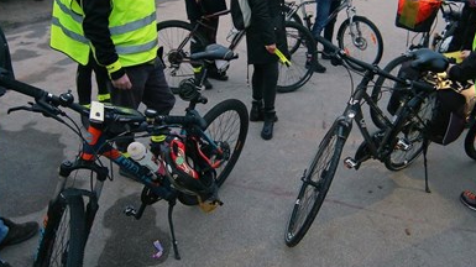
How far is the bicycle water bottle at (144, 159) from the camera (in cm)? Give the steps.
Edges: (127, 146), (159, 168)
True span ≈ 21.1 cm
Span in the image = sqrt((159 - 127)^2 + (168 - 146)^2) = 39 px
Focal length ≈ 400 px
Depth = focal length * true span / span in the image = 400 * 21.1 / 39 = 216.4 cm
